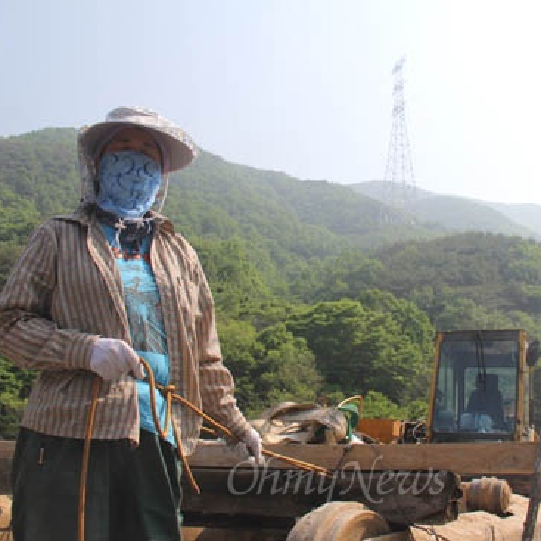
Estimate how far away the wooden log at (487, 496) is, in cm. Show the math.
Edges: (463, 493), (512, 493)
Physical span: about 25.5 cm
Apparent span = 512 - 463 = 49 px
Focal length: about 800 px
Depth = focal length * physical span / apparent span = 800 * 25.5 / 49 = 416.3 cm
